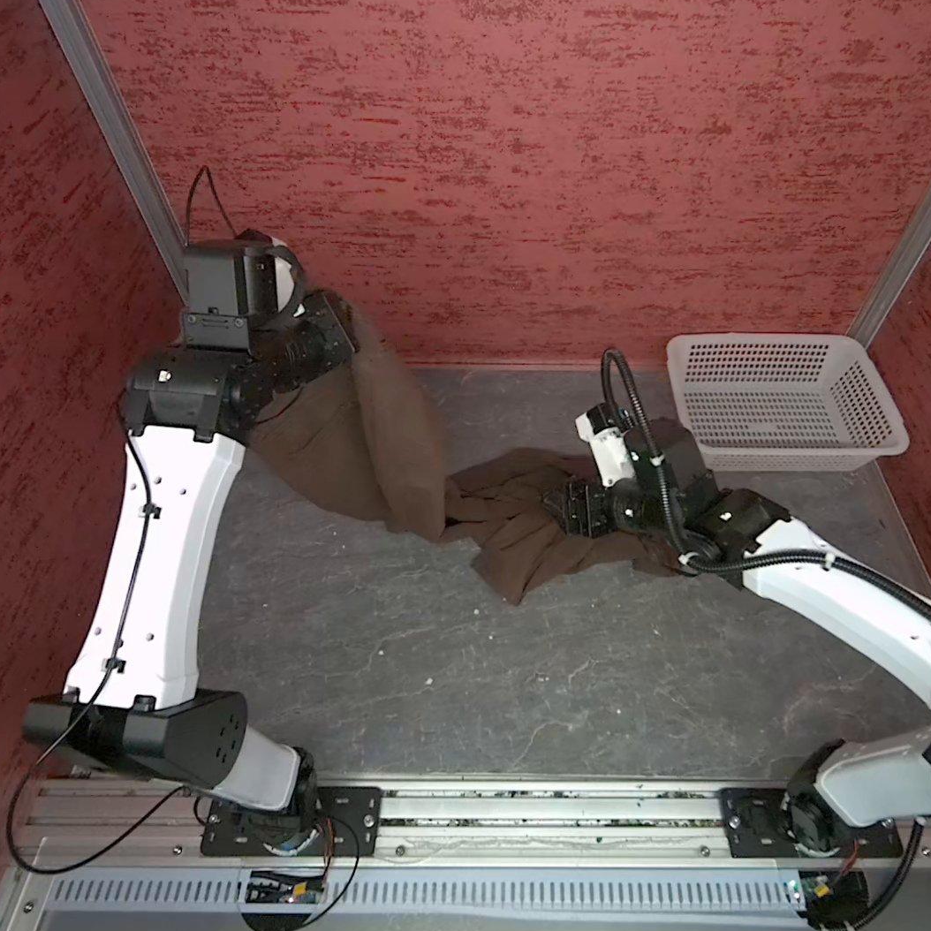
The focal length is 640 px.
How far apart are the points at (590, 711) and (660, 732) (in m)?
0.09
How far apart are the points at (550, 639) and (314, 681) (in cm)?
32.8
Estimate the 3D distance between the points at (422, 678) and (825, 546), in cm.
55.4
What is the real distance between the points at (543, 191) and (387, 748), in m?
0.81
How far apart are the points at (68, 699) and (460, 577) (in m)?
0.60
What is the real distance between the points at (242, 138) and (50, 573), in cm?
63.7
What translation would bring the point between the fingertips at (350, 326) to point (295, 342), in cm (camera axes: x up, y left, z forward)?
-3.7, 1.3, -14.3
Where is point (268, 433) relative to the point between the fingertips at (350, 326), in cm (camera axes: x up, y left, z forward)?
-11.9, 12.8, 9.9
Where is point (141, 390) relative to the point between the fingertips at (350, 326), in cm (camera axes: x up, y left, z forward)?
-8.7, 8.1, -26.1
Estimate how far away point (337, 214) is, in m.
1.01
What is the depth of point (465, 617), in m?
0.92
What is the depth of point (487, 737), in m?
0.82
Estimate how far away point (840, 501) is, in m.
1.07
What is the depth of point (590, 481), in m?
0.72
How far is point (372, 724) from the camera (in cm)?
82.9
